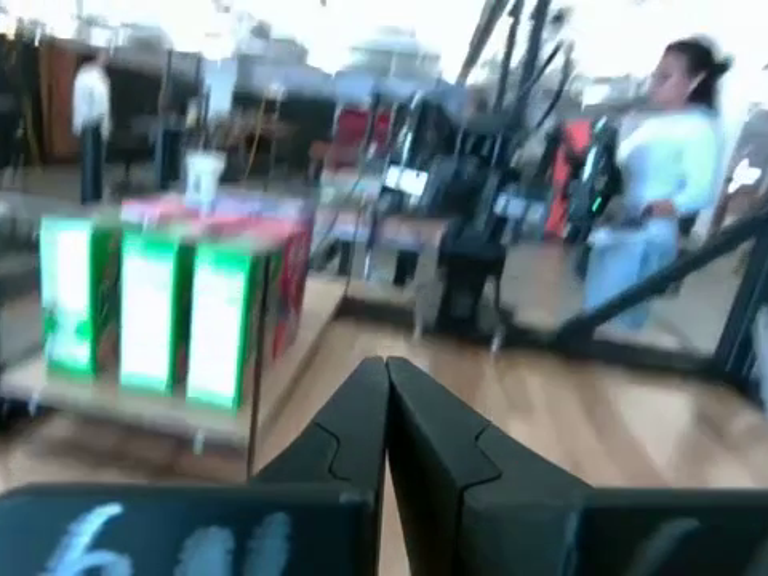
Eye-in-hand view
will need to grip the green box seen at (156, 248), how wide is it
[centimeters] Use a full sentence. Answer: A grasp on the green box seen at (156, 248) requires a jaw opening of about 4.9 centimeters.
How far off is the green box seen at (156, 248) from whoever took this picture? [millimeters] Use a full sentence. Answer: From the lens, the green box seen at (156, 248) is about 365 millimeters away.
